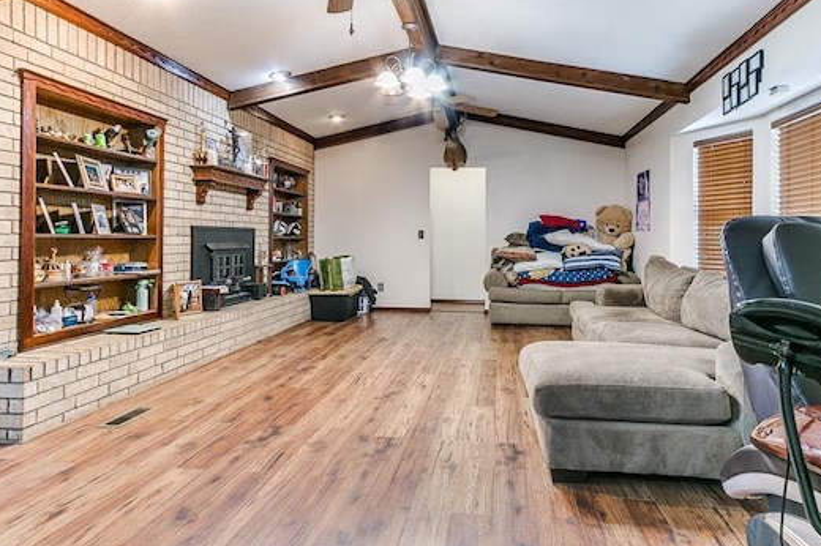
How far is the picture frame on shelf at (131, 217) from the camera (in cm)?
398.6
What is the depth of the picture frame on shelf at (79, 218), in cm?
351.9
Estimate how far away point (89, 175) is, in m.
3.627
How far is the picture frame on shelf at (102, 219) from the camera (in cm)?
370.5
